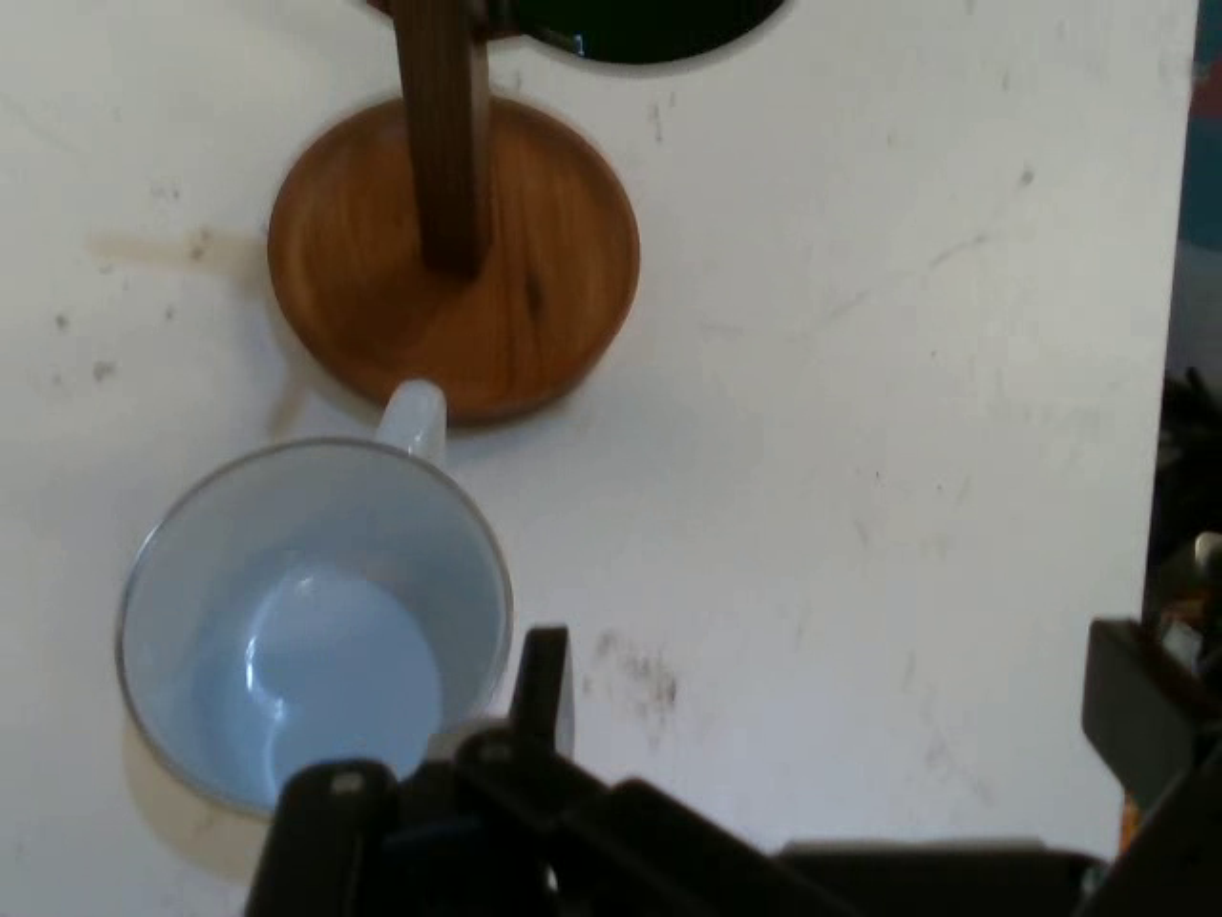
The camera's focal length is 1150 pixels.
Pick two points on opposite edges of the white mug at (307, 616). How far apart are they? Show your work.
True size: about 10.7 cm
Edge pixels: (122, 687), (497, 544)
Size in the image = sqrt((497 - 122)^2 + (687 - 544)^2) = 401 px
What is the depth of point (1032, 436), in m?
0.471
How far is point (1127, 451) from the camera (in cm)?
47.1
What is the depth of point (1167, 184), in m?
0.525
